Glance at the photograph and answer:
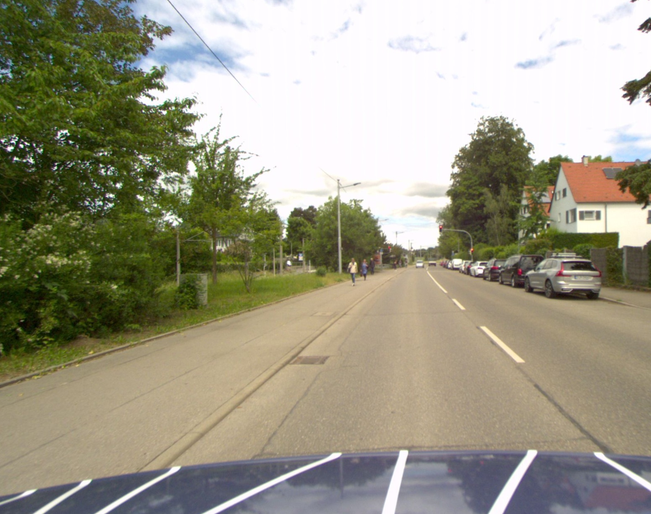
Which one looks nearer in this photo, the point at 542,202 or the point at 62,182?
the point at 62,182

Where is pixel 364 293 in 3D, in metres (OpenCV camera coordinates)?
(2.03, 1.77, 18.27)

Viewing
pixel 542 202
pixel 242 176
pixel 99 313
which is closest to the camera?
pixel 99 313

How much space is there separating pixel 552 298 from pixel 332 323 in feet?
29.9

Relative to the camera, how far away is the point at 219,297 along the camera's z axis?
56.0 feet

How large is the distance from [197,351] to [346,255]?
2965 cm

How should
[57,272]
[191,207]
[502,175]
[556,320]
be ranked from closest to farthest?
1. [57,272]
2. [556,320]
3. [191,207]
4. [502,175]

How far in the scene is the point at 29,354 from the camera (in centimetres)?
739

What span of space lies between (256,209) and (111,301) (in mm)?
10482

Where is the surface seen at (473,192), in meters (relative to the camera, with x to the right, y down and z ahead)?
(23.81, -10.29, 57.00)

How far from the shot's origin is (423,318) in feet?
35.6

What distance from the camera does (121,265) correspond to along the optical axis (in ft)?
29.4

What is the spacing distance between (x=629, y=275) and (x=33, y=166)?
22.3 m

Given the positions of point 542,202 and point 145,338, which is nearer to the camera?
point 145,338

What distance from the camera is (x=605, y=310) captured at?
1172 cm

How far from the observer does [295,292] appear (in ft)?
59.8

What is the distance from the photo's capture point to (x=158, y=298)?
980 centimetres

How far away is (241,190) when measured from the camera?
19098mm

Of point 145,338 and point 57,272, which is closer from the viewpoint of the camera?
point 57,272

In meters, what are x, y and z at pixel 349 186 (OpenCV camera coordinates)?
(2.52, -6.31, 34.52)

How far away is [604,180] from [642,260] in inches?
1049

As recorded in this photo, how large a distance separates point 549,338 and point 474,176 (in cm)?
5963

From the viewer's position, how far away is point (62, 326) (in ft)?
25.3
